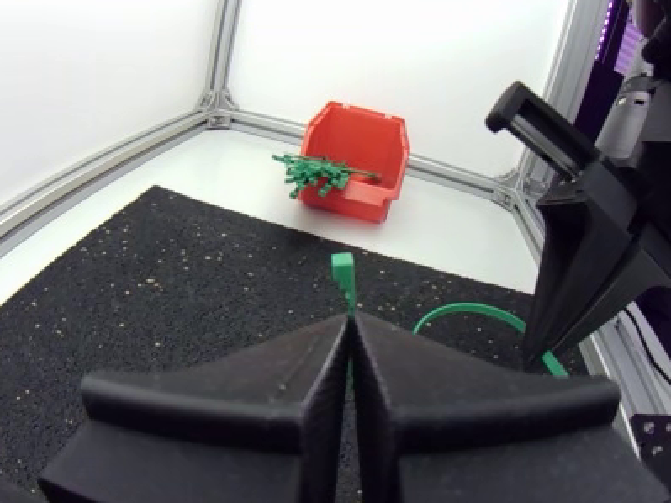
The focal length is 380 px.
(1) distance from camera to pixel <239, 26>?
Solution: About 70.2 centimeters.
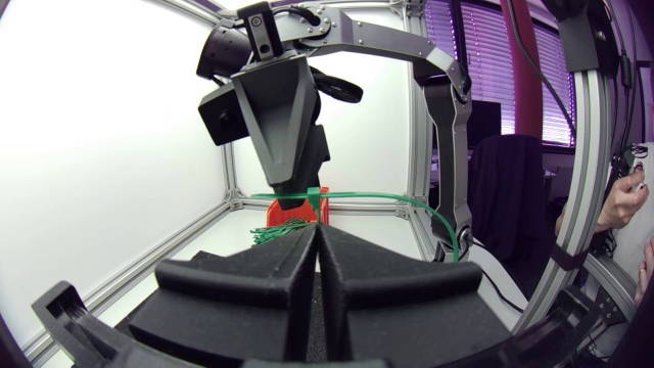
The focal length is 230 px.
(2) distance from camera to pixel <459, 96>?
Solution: About 30.9 centimeters.
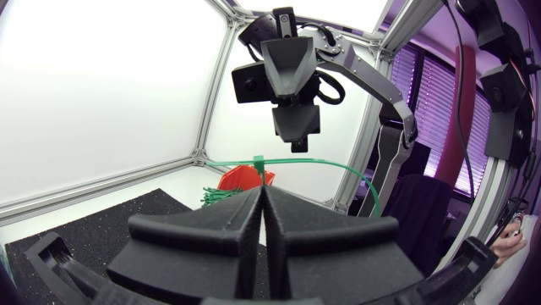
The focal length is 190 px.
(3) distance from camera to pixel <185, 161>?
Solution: About 83.4 centimeters.
